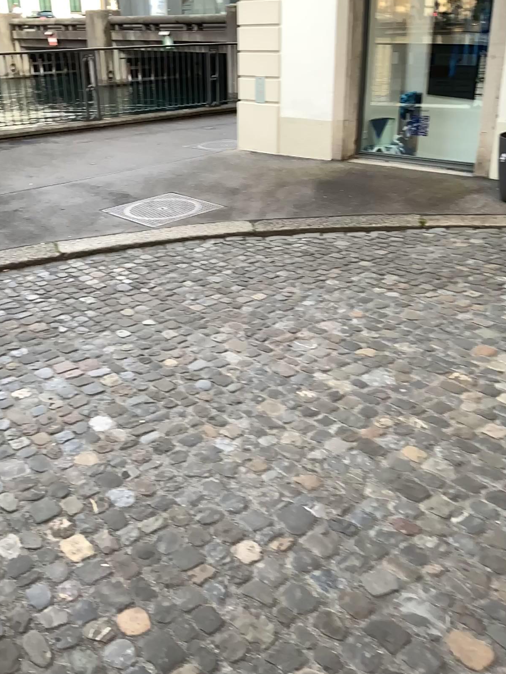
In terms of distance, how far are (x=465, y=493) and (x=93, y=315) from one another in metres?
2.44

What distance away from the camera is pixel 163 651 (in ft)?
5.70

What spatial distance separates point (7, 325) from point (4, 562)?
2.10 meters

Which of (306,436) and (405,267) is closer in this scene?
(306,436)

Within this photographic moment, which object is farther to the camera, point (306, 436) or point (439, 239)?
point (439, 239)

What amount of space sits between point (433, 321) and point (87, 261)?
2587mm

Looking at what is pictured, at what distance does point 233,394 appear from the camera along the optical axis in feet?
9.79

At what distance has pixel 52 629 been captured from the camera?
183 cm

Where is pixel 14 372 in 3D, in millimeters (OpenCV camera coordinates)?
(-1173, 175, 3315)

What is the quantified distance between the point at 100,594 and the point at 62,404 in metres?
1.21

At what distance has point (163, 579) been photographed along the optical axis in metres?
1.98

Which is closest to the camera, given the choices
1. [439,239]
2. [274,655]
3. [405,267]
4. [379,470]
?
[274,655]

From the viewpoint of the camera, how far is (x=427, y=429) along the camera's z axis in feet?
8.71

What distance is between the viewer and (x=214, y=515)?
2.23m

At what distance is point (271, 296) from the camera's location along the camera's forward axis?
13.4ft

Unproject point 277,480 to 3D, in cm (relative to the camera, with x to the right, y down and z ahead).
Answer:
(9, 51, 239)

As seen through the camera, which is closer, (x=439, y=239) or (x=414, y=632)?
(x=414, y=632)

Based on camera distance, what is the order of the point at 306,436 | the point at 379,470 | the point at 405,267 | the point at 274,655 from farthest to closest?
the point at 405,267 → the point at 306,436 → the point at 379,470 → the point at 274,655

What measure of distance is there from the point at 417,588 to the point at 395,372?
1335 mm

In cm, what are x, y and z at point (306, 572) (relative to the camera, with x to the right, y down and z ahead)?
(16, 68, 198)

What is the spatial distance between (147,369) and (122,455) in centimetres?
74

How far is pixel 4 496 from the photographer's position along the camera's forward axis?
2.39 metres

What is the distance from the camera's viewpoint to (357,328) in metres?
3.59
